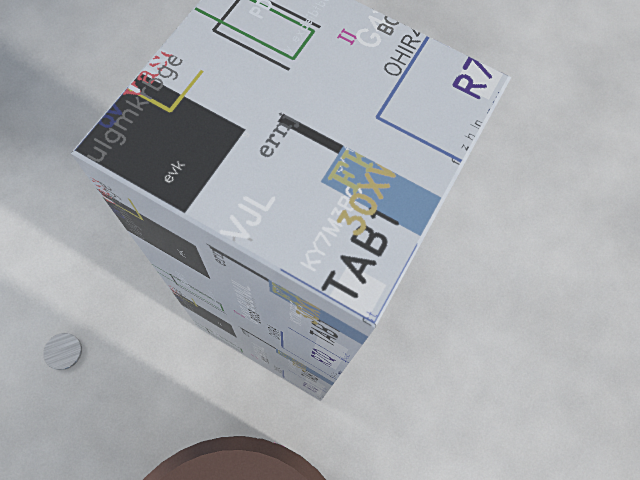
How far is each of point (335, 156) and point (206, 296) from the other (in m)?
0.09

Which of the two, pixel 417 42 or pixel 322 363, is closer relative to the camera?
pixel 417 42

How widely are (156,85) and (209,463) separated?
0.362ft

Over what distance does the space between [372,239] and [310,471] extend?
0.09m

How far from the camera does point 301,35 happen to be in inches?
5.17

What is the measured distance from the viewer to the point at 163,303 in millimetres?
296

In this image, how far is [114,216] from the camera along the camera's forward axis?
311mm

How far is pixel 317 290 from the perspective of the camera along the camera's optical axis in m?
0.11

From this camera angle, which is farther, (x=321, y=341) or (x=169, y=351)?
(x=169, y=351)

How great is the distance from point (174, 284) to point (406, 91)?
0.12 metres

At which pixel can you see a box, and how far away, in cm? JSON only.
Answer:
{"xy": [289, 169], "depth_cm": 11.9}

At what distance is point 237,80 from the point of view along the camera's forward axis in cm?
12.6

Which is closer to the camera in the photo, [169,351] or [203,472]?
[203,472]

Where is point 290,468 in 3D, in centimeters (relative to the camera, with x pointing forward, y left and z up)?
(17.0, 0.9, -6.9)

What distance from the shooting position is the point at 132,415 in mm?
276

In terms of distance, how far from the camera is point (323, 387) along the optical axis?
0.752 feet

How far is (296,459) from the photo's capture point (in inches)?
6.81

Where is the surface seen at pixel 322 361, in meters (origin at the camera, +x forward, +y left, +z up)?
(0.176, -0.001, -0.038)
